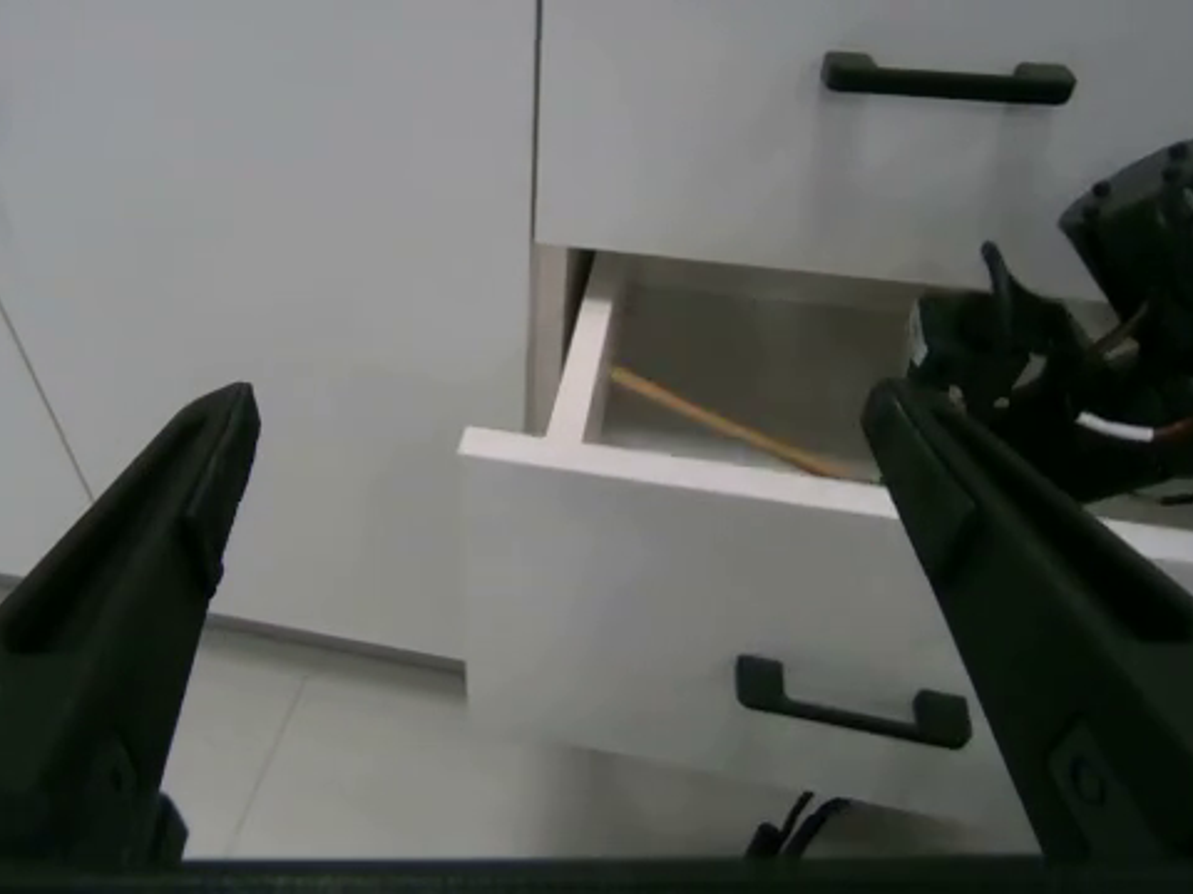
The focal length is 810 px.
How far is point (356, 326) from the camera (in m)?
0.518
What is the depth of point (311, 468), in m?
0.605
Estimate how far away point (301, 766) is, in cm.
75.6
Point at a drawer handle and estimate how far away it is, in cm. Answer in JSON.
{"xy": [1040, 85], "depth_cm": 34.5}
